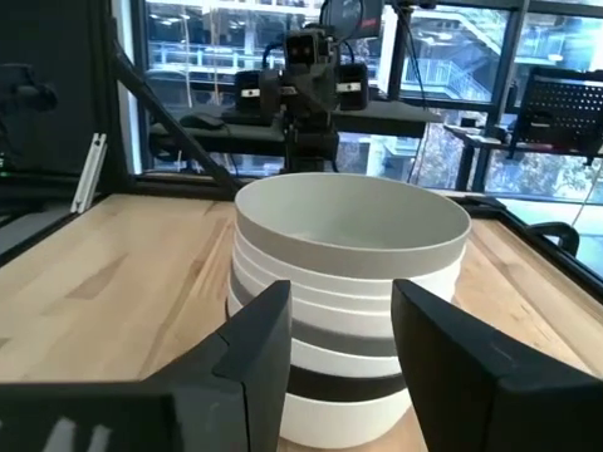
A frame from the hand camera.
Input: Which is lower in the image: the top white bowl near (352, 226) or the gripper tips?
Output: The gripper tips are lower in the image.
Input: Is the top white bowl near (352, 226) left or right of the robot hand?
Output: Right for the top white bowl near (352, 226).
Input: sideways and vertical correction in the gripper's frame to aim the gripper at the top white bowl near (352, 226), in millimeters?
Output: The gripper should go 27 millimeters to the right and 64 millimeters down.
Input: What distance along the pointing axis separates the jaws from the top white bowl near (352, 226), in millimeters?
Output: Looks like 225 millimeters.
